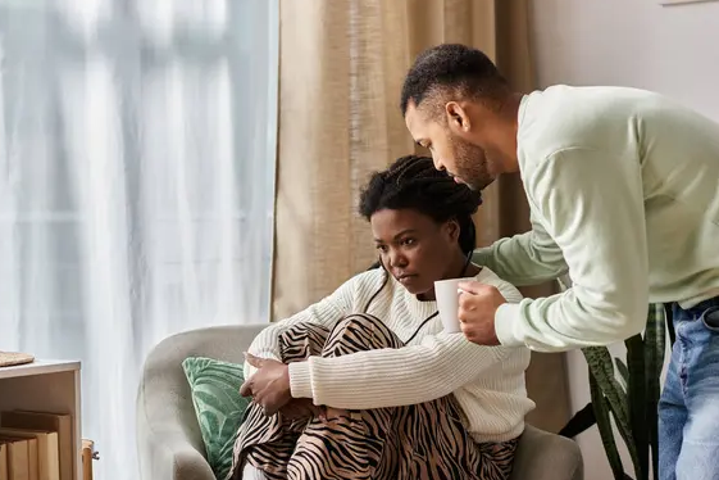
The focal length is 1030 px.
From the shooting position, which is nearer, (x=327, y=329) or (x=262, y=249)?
(x=327, y=329)

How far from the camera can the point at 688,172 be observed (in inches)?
60.2

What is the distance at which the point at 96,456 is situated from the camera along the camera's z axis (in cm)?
228

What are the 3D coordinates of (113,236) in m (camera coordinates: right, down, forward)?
(-0.58, -0.01, 2.44)

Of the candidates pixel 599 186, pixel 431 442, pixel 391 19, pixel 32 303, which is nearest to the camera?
pixel 599 186

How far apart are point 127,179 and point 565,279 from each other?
131 centimetres

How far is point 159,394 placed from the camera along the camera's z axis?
87.2 inches

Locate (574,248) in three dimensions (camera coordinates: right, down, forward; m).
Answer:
(0.31, 0.01, 1.49)

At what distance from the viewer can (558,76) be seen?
10.2 ft

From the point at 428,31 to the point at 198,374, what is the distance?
1.24 meters

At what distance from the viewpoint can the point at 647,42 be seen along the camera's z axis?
9.47ft

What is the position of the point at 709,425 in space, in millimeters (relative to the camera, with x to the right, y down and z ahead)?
(524, 277, 1549)

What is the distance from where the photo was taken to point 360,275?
2.30 m

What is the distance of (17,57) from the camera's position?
2.29 metres

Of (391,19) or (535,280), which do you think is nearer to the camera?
(535,280)

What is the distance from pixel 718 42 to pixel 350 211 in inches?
42.2

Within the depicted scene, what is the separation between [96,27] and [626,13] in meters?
1.47

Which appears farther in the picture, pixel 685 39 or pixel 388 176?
pixel 685 39

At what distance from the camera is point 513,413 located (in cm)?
209

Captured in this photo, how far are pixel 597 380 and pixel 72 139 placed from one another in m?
1.32

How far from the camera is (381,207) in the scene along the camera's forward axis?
2137 millimetres

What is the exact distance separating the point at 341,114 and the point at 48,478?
118cm

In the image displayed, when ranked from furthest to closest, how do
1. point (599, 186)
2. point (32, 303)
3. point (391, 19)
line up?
point (391, 19) > point (32, 303) > point (599, 186)
